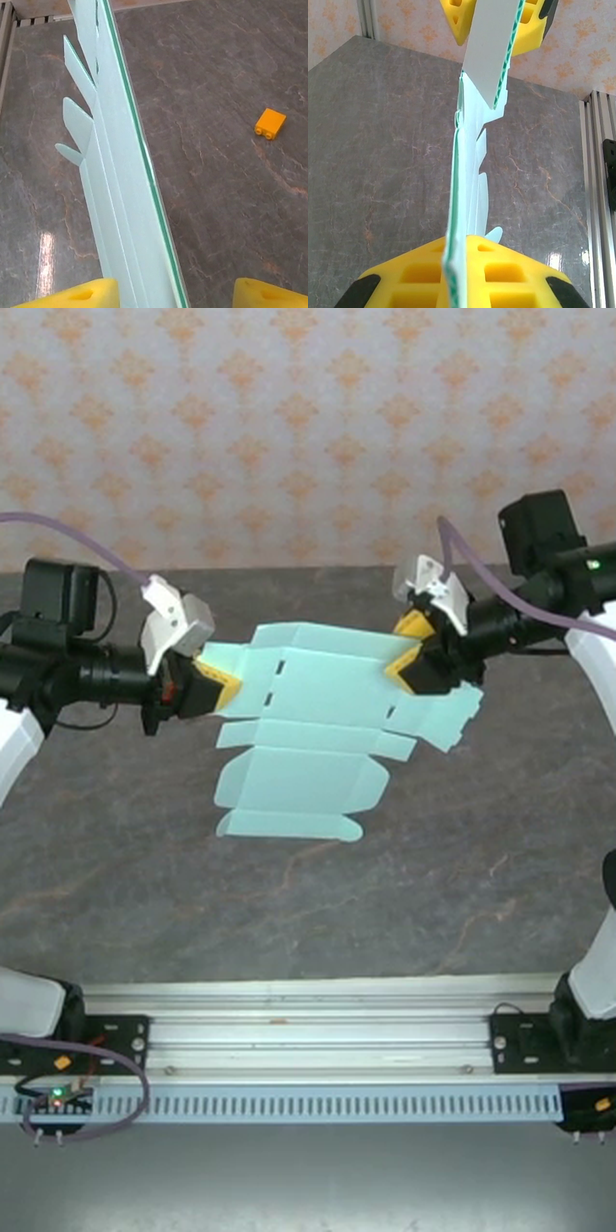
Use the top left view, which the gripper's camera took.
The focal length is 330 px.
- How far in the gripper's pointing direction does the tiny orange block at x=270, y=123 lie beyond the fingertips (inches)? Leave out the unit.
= 15.5
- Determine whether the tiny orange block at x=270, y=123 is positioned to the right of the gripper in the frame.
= Yes
